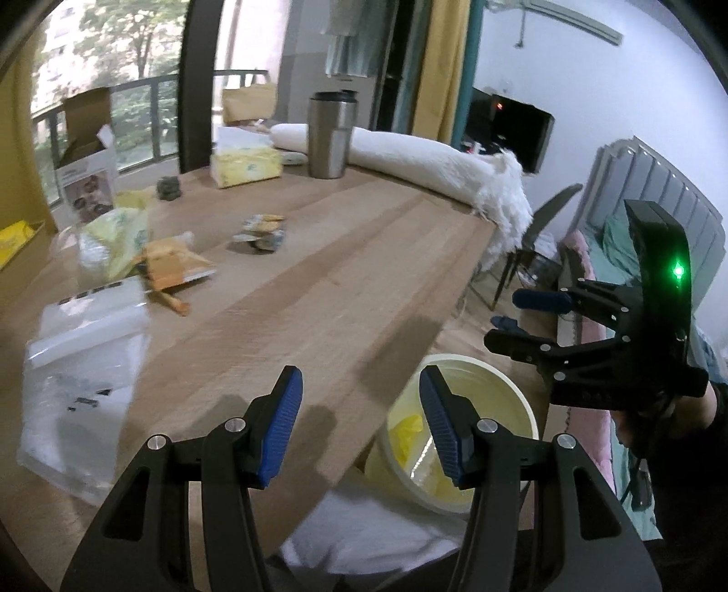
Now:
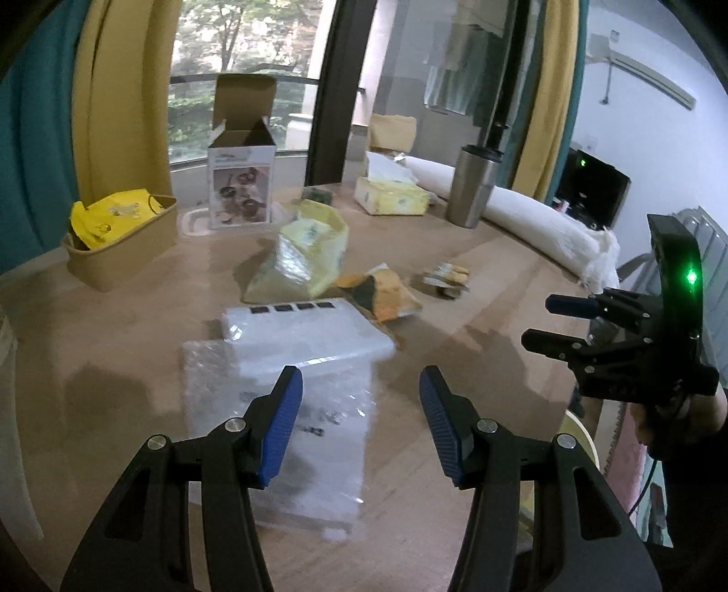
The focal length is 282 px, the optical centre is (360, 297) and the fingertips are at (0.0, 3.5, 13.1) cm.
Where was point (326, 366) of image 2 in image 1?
[82, 342]
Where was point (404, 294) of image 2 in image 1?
[184, 256]
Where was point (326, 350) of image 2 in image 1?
[81, 328]
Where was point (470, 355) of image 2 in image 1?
[269, 310]
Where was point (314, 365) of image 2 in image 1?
[69, 343]
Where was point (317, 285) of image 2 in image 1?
[115, 268]
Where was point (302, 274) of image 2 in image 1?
[101, 262]
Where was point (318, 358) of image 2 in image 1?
[73, 336]
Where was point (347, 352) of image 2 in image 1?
[99, 324]
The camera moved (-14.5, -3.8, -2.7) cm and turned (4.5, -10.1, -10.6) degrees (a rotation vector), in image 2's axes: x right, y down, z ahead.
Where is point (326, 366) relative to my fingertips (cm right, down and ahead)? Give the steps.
In image 1: (82, 342)
Lens distortion: too large to triangulate
Depth ≈ 17.9 cm
Right of the camera ≈ -2.3 cm
Down from the camera ≈ 4.5 cm
Offset = (right, down, depth) − fingertips = (-2.3, 4.5, 17.9) − (0.0, 3.5, 13.1) = (-2.3, 1.0, 4.8) cm
Between the fingers? no
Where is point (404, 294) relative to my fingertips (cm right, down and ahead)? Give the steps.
In image 1: (184, 256)
Lens distortion: too large to triangulate
Depth ≈ 25.8 cm
Right of the camera = (x − centre x) × depth / focal length = (404 − 360) × 25.8 / 282 = 4.0 cm
Down from the camera = (y − centre y) × depth / focal length = (294 − 297) × 25.8 / 282 = -0.3 cm
Offset = (right, down, depth) − fingertips = (4.0, -0.3, 25.8) − (0.0, 3.5, 13.1) = (4.0, -3.8, 12.7) cm
Between the fingers? no
